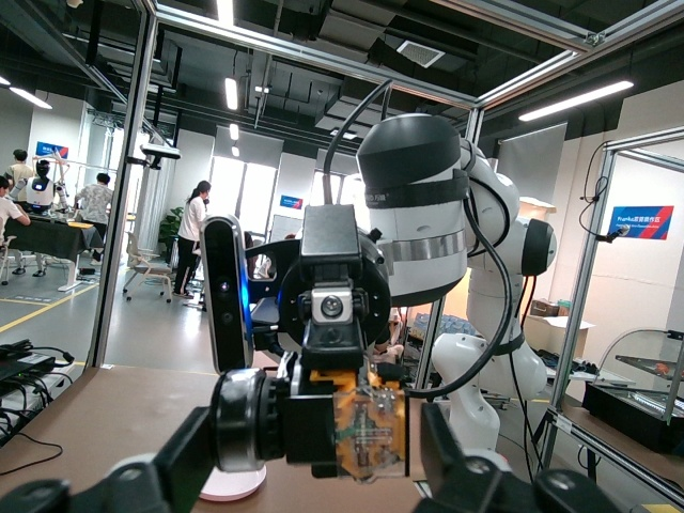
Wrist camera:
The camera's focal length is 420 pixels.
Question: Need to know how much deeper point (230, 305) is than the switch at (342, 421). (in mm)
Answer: 92

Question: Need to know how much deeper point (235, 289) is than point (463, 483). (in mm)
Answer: 132

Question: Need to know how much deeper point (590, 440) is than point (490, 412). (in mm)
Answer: 644

